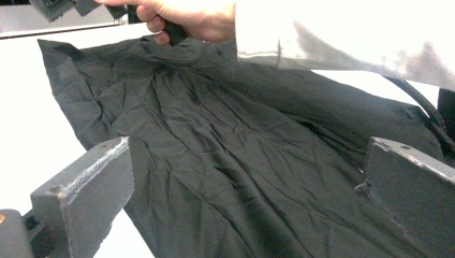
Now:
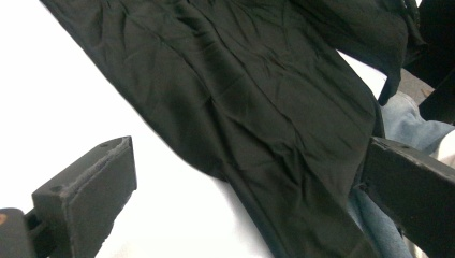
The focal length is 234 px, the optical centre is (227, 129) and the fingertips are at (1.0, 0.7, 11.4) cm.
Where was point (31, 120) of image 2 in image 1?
out of view
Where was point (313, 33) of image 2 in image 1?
[347, 167]
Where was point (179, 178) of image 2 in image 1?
out of view
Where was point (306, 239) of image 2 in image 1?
out of view
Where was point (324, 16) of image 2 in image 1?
[354, 144]
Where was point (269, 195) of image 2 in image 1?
out of view
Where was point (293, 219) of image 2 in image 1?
out of view
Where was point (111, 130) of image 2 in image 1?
out of view
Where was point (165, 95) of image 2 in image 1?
out of view
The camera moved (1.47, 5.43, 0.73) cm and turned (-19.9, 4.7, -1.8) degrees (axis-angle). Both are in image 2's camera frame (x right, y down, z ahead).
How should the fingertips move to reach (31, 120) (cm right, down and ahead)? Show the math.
Match in image 1: out of view, so can't triangulate
Depth ≈ 12.0 cm
Right of the camera ≈ -10.2 cm
Down from the camera ≈ -0.4 cm
From the fingertips = (right, down, depth) - fingertips = (-10.2, -0.4, 12.0) - (1.0, 0.7, 11.4) = (-11.2, -1.1, 0.6) cm
Is that point where the fingertips would close? no
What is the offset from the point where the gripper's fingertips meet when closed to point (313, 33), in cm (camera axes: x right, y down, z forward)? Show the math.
Match in image 1: (347, 167)
Lens distortion: small
Corrected for the turn = (347, 167) rotated by (19.9, -4.7, 1.8) degrees = (324, 88)
Parallax in y = 88 - 33 = 55 px
Pixels from centre = 88 - 129 = -41 px
Depth = (focal length × move down - pixels from centre × move ahead) / parallax = (234 × 5.43 - (-41) × 0.73) / 55 = (1270.62 - (-29.93)) / 55 = 1300.55 / 55 = 23.6 cm
Right of the camera = (x - centre x) × depth / focal length = (313 - 227) × 23.6 / 234 = 8.7 cm
Down from the camera = (y - centre y) × depth / focal length = (33 - 129) × 23.6 / 234 = -9.7 cm
From the fingertips = (right, down, depth) - fingertips = (8.7, -9.7, 23.6) - (1.0, 0.7, 11.4) = (7.7, -10.4, 12.2) cm
Is that point where the fingertips would close? no
